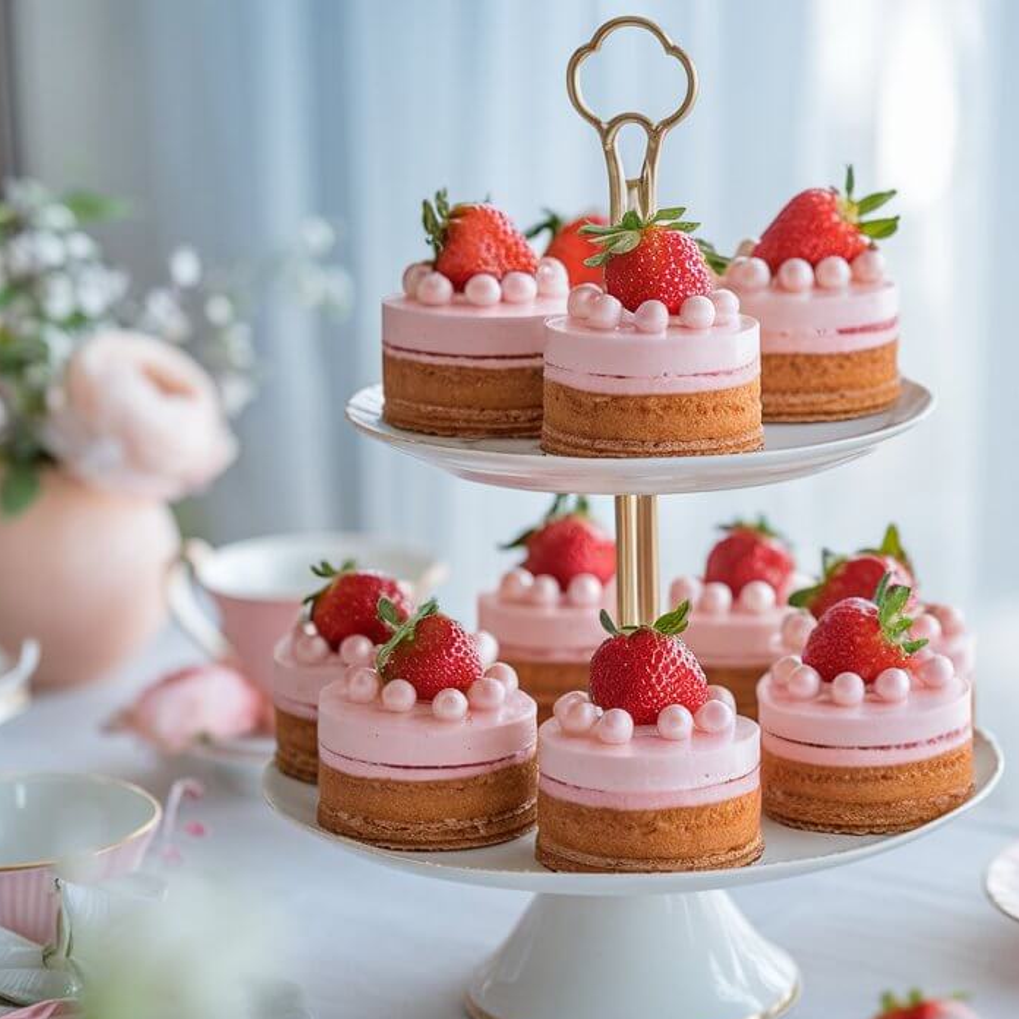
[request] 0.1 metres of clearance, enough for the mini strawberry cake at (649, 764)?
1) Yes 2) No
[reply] 1)
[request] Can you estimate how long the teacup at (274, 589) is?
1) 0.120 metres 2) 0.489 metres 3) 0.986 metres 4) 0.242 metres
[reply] 1)
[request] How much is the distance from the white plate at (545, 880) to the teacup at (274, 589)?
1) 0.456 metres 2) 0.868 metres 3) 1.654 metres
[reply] 1)
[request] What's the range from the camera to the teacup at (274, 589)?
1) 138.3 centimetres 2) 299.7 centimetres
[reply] 1)
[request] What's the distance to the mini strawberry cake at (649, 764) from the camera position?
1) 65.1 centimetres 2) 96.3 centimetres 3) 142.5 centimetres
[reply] 2)
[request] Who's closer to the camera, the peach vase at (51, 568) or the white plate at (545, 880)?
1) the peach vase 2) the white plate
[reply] 2)
